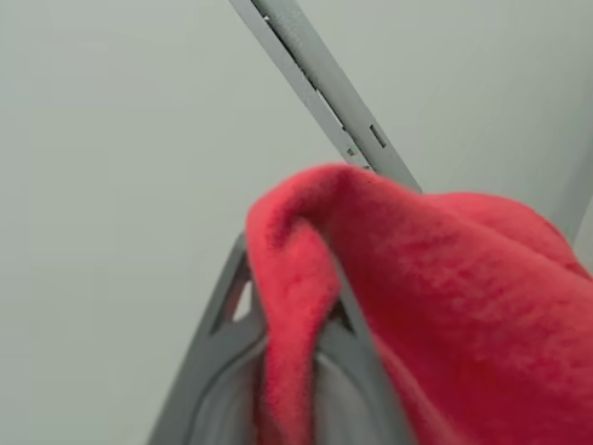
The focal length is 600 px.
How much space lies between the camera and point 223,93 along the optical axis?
2.124 ft

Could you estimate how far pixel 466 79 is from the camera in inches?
36.13

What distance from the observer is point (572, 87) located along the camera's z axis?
3.638 ft

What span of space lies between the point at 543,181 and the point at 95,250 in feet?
2.530

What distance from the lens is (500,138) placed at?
94.7 cm

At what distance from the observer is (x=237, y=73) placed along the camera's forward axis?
0.662 meters

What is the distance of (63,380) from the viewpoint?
0.499m

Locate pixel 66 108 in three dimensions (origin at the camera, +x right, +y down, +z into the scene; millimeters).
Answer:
(-211, -106, 531)

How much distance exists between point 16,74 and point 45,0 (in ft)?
0.262

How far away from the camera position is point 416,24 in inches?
34.02

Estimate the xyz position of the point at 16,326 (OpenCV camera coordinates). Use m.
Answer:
(-0.233, 0.087, 0.480)

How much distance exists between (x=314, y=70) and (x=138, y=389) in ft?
1.434

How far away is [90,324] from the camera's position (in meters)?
0.521

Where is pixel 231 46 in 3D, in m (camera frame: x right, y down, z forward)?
(-0.073, -0.201, 0.664)

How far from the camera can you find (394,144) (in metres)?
0.804

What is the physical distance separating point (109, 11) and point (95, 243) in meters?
0.232
